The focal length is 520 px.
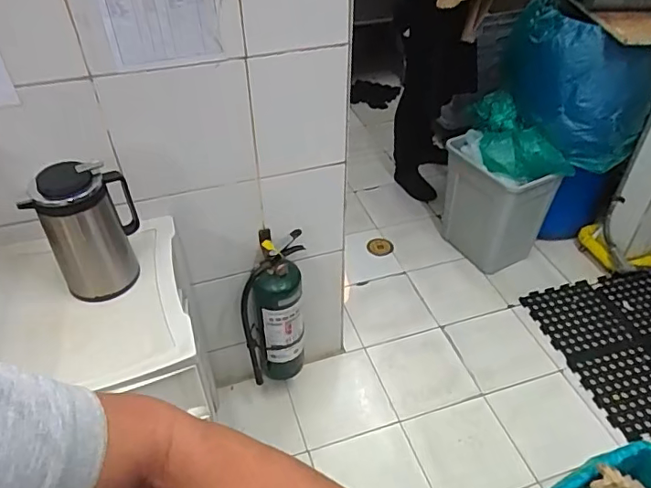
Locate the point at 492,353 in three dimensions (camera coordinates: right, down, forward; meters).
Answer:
(0.606, 0.397, 1.879)

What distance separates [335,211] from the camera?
1.41 m

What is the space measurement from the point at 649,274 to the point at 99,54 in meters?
2.08

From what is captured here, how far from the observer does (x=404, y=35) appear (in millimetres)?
2184

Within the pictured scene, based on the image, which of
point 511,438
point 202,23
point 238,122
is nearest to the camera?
point 202,23

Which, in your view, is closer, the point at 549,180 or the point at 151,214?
the point at 151,214

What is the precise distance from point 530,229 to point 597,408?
2.269 ft

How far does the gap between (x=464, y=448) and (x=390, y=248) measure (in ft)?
2.93

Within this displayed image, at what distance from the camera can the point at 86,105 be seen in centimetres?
102.9

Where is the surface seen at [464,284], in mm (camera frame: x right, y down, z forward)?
(557, 164, 2083)

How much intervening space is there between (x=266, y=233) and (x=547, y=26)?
120.6cm

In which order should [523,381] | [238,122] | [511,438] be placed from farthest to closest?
[523,381] > [511,438] > [238,122]

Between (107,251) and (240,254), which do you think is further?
(240,254)

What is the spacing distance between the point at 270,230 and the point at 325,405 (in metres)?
0.64

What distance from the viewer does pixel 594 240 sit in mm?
2142

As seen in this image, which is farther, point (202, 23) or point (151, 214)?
point (151, 214)

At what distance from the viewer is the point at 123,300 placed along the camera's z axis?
1.19m

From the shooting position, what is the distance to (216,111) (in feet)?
3.70

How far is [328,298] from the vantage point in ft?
5.38

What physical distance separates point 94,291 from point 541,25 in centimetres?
164.0

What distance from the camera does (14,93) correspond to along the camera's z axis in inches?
38.45

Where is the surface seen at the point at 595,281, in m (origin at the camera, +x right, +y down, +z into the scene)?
(1.068, 0.146, 2.043)

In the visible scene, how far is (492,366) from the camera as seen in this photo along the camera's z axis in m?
1.83
